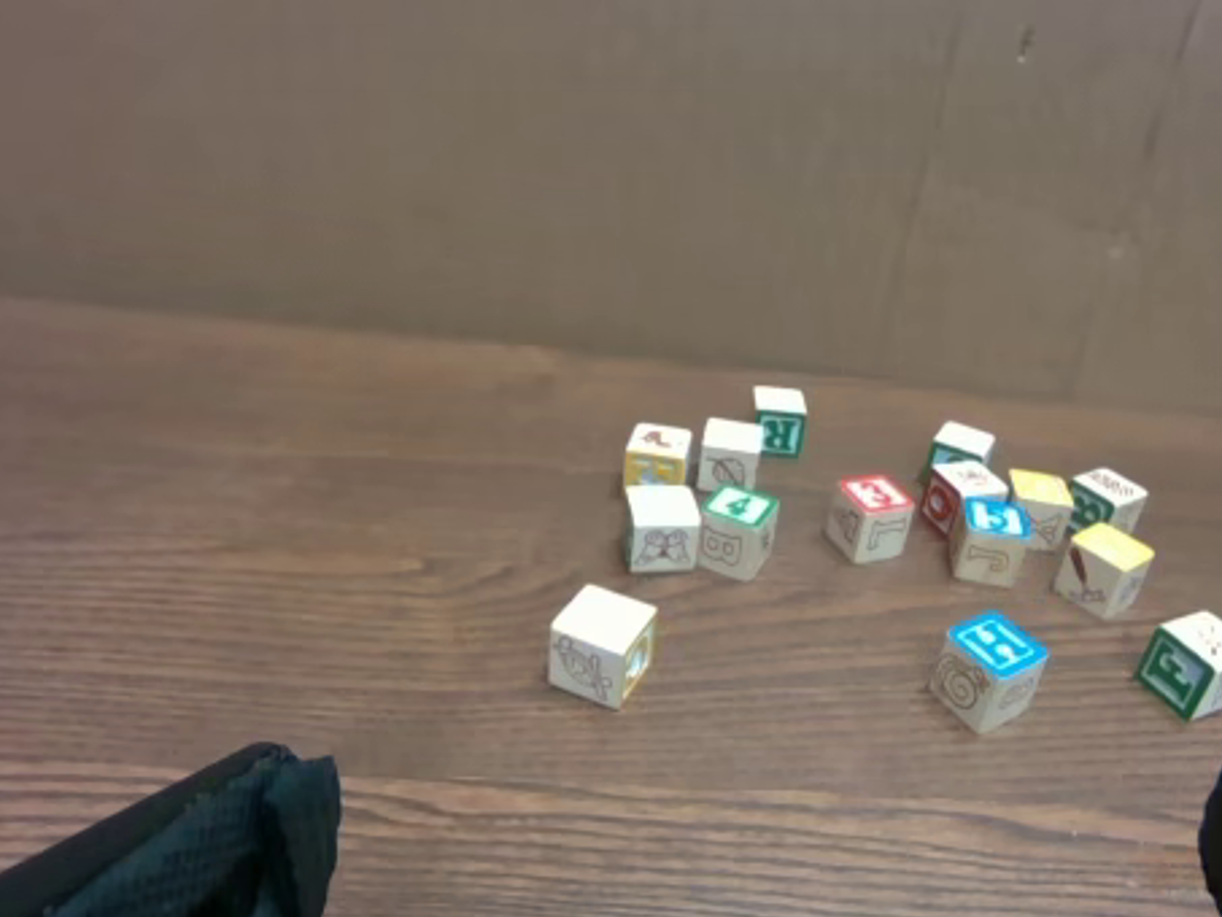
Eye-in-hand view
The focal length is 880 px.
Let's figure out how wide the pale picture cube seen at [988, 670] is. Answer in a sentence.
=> The real width of the pale picture cube seen at [988, 670] is roughly 3.9 centimetres.
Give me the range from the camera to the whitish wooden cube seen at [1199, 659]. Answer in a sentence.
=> The estimated depth of the whitish wooden cube seen at [1199, 659] from the camera is 35.4 centimetres.
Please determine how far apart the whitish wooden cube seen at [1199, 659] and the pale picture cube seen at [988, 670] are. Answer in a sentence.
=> The vector from the whitish wooden cube seen at [1199, 659] to the pale picture cube seen at [988, 670] has a length of 9.6 centimetres.
